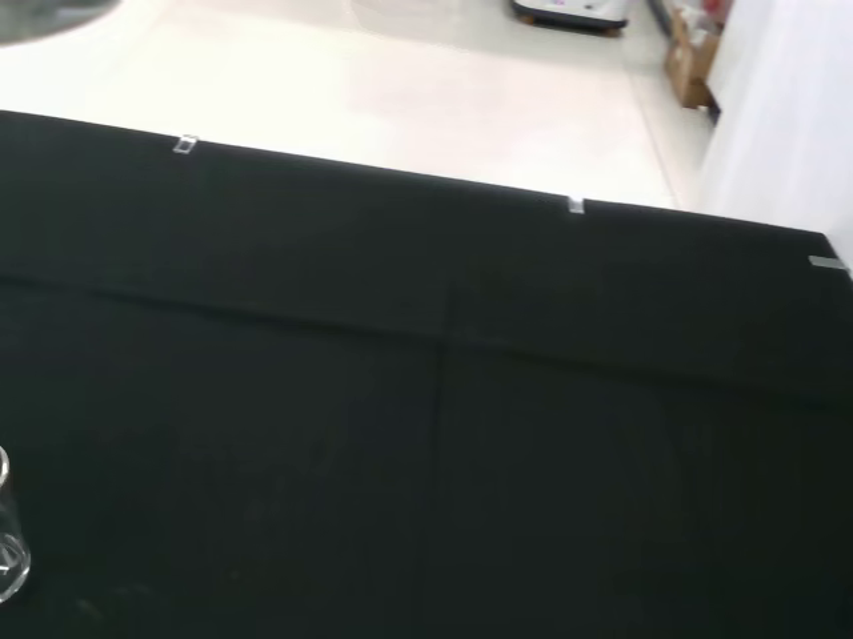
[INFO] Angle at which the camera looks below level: 38°
